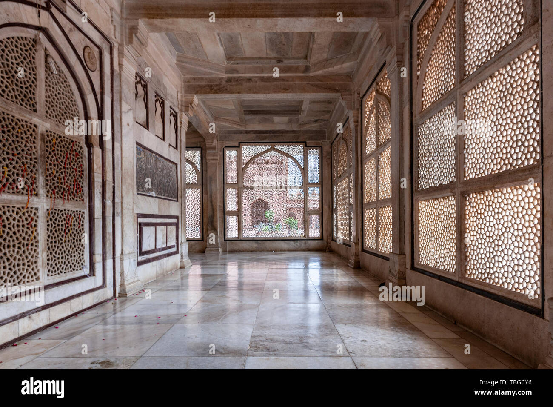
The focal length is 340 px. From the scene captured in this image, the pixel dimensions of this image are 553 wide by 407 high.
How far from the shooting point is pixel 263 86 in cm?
710

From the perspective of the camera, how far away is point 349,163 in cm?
805

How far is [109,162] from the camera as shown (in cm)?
428

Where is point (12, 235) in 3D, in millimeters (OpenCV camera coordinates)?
(-2161, 259, 2818)

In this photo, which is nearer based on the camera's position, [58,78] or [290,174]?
[58,78]

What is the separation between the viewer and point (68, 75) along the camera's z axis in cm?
360

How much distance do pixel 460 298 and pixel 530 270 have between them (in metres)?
0.87

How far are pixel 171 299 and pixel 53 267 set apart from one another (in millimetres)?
1385

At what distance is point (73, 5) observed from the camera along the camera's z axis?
11.9ft

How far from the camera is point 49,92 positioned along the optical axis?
3.32 meters

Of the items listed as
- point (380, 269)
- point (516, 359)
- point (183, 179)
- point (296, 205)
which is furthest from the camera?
point (296, 205)

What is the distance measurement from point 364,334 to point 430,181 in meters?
1.83

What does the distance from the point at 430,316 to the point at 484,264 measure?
931 millimetres

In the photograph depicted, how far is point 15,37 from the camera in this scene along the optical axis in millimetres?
2910

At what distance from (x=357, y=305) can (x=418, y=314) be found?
66 centimetres

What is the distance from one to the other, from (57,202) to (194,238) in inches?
313

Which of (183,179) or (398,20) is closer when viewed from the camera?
(398,20)

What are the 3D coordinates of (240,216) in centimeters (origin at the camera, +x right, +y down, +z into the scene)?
(-119, 44, 1124)

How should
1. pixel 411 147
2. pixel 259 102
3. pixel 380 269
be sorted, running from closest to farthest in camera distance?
pixel 411 147 → pixel 380 269 → pixel 259 102

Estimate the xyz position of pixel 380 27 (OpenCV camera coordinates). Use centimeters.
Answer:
(138, -234, 457)

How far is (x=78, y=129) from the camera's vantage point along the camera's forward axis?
12.4ft

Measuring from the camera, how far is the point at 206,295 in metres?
4.47

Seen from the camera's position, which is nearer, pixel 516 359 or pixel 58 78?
pixel 516 359
